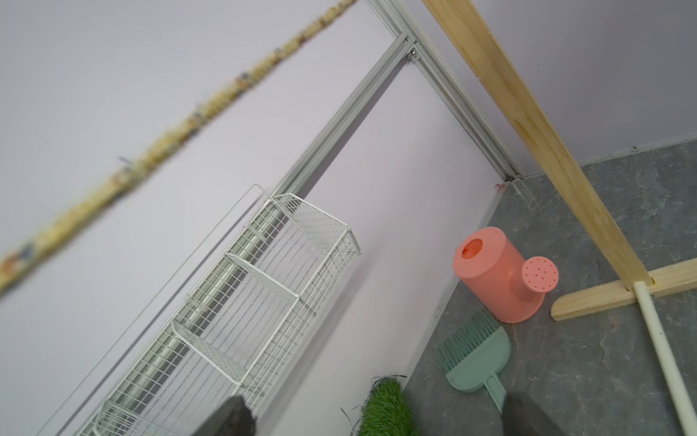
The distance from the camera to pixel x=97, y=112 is 47.4cm.
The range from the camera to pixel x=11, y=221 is 43.1cm.
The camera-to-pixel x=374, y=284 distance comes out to 62.5cm.
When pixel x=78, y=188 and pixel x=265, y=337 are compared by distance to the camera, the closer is pixel x=78, y=188.
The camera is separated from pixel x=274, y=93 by 57.3cm.
